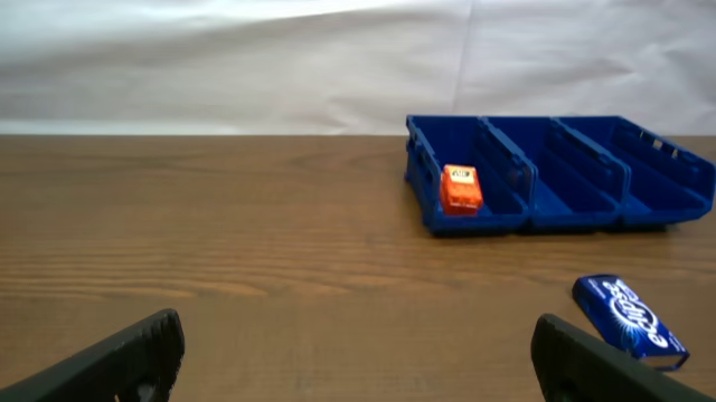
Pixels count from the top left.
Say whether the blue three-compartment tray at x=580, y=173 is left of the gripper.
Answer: nope
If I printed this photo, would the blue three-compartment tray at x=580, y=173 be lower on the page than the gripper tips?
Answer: nope
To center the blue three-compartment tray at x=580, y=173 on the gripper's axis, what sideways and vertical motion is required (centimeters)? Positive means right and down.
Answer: [24.7, 8.4]
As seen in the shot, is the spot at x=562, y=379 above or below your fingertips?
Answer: below
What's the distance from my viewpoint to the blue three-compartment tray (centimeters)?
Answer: 42.0
